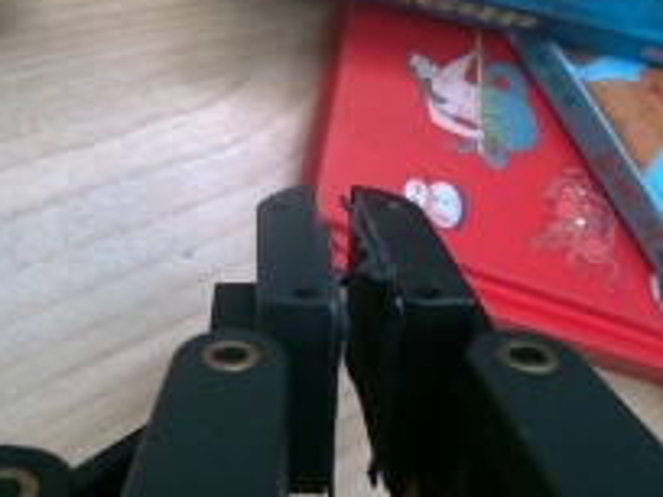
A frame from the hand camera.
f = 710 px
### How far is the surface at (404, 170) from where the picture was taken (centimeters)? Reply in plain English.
I'd say 14.4 cm.

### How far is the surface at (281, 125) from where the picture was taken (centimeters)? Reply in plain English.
I'd say 14.8 cm.

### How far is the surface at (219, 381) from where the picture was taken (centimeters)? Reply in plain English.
I'd say 6.8 cm.

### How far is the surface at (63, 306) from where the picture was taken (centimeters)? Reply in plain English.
I'd say 11.9 cm.

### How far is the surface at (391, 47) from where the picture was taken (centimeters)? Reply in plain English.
I'd say 15.2 cm.

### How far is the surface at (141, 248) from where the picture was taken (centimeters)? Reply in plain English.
I'd say 12.8 cm.

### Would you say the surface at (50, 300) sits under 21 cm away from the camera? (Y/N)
Y.

